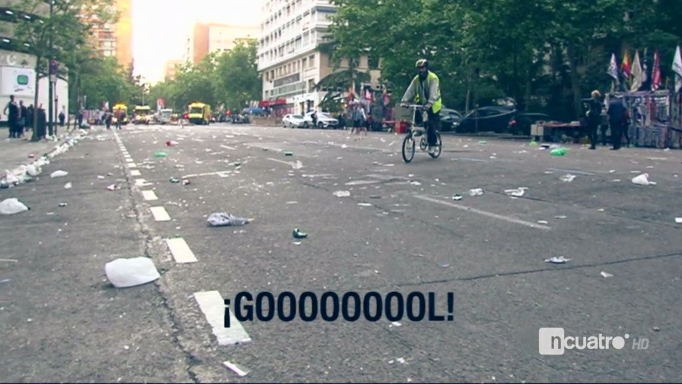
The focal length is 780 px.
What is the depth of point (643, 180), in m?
11.523
